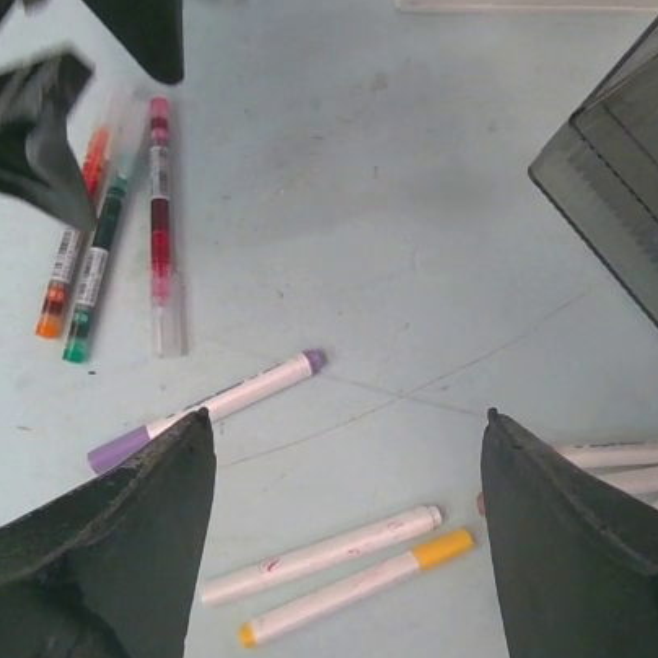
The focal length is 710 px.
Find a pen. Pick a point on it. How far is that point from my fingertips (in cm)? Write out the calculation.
Where the fingertips would meet: at (346, 428), depth ≈ 14.9 cm
Pen: at (168, 320), depth ≈ 35.5 cm
Ahead = object depth − fingertip depth = 35.5 − 14.9 = 20.6 cm
Right of the fingertips ≈ -9.2 cm
Down from the fingertips ≈ -3.1 cm
Total distance = √(ahead² + right² + down²) = √(20.6² + (-9.2)² + (-3.1)²) = 22.8 cm
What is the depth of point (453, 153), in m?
0.405
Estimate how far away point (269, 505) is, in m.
0.350
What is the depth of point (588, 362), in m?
0.392
